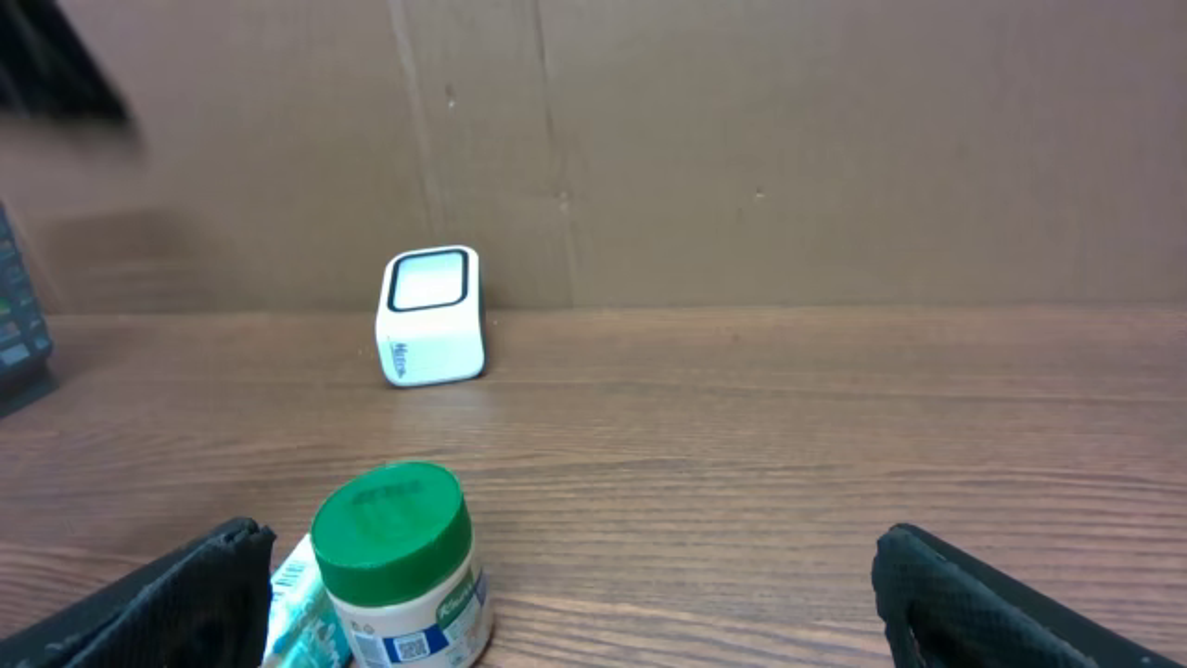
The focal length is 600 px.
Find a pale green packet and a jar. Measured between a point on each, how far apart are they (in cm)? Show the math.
Pale green packet: at (306, 641), depth ≈ 26.1 cm
Jar: at (394, 535), depth ≈ 25.0 cm
Offset in the image plane ≈ 6.6 cm
Depth offset = 26.1 − 25.0 = 1.1 cm
Total distance = √(offset in the image plane² + depth offset²) = √(6.6² + 1.1²) = 6.7 cm
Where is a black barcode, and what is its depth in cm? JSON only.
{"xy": [414, 641], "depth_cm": 25.3}
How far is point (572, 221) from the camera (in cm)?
61.8
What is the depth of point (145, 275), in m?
0.780
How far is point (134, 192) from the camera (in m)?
0.727
